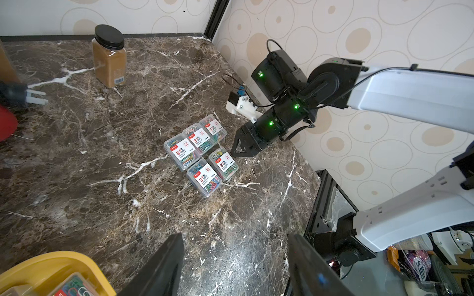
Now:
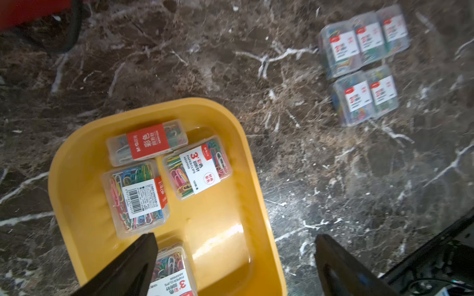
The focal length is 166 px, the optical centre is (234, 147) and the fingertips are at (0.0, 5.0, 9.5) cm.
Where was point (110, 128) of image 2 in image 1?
out of view
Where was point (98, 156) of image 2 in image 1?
out of view
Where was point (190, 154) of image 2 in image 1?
out of view
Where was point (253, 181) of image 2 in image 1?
out of view
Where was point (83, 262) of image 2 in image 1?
out of view
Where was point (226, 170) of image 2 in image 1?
out of view
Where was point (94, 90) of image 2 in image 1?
out of view
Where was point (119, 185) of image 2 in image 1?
out of view
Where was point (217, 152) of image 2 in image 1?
[79, 288]
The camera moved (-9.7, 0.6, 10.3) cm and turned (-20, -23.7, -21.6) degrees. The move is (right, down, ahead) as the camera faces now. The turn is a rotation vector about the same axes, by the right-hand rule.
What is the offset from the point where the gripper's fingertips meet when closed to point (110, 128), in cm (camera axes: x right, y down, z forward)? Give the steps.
Same point in image 1: out of view, so can't triangulate
Depth ≈ 14.4 cm
Right of the camera = (x - centre x) * depth / focal length = (110 - 234) * 14.4 / 166 = -10.8 cm
Down from the camera = (y - centre y) * depth / focal length = (128 - 147) * 14.4 / 166 = -1.6 cm
Offset = (right, down, depth) - fingertips = (-10.8, -1.6, 14.4) - (0.0, 5.0, 9.5) = (-10.8, -6.6, 4.9) cm
Between the fingers? no
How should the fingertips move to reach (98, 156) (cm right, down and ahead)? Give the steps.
Same point in image 1: out of view, so can't triangulate
Depth ≈ 16.5 cm
Right of the camera = (x - centre x) * depth / focal length = (98 - 234) * 16.5 / 166 = -13.5 cm
Down from the camera = (y - centre y) * depth / focal length = (156 - 147) * 16.5 / 166 = 0.9 cm
Offset = (right, down, depth) - fingertips = (-13.5, 0.9, 16.5) - (0.0, 5.0, 9.5) = (-13.5, -4.1, 7.0) cm
Between the fingers? no
